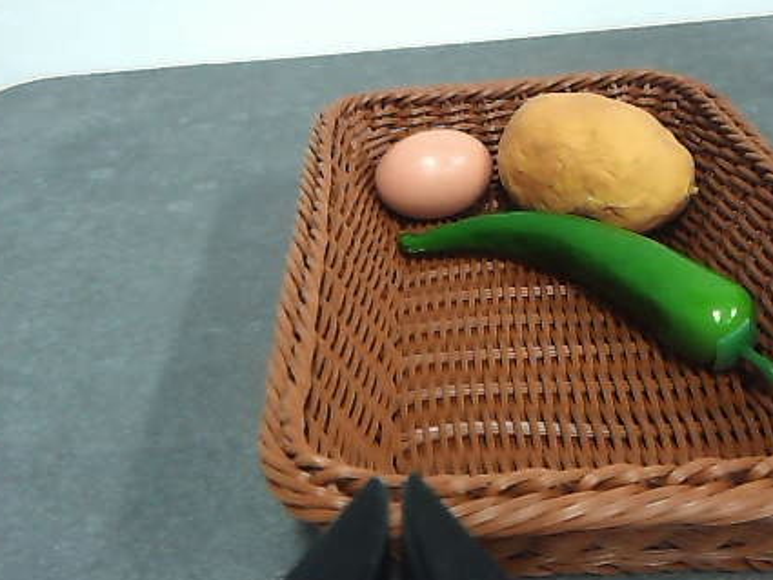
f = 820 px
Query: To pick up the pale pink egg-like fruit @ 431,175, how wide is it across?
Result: about 5.6 centimetres
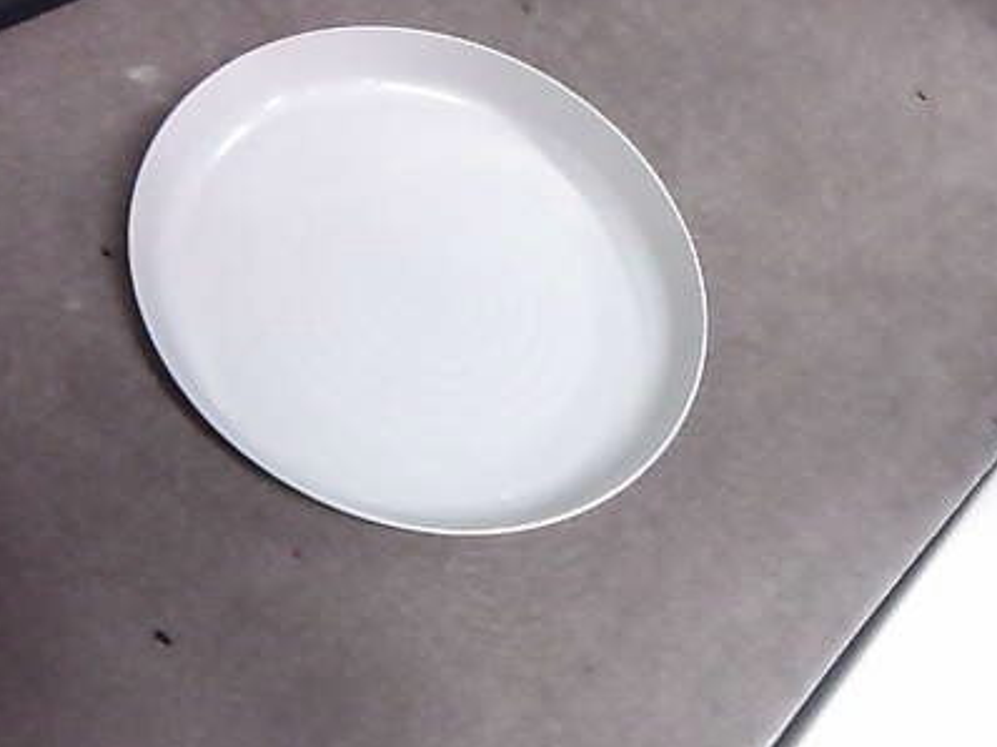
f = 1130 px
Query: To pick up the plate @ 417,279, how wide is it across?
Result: about 18.7 centimetres
